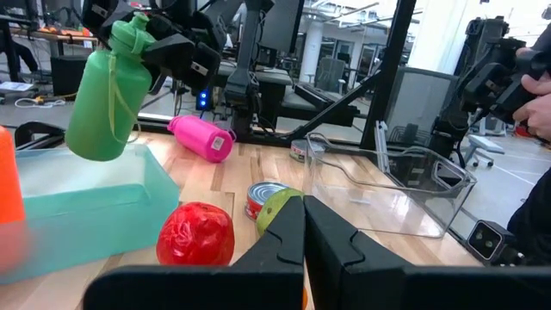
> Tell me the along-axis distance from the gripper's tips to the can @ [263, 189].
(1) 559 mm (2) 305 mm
(2)
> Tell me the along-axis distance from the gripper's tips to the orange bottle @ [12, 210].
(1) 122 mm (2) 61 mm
(1)
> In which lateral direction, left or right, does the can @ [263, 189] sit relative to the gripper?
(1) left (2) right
(1)
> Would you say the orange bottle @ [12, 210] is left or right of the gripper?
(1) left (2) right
(1)
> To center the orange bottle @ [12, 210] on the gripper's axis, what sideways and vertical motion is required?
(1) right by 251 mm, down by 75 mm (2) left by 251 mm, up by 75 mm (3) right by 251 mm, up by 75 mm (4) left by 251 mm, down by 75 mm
(4)
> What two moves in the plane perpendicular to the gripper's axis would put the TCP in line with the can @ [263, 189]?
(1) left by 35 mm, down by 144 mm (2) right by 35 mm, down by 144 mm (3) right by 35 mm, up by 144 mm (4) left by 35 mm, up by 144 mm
(1)
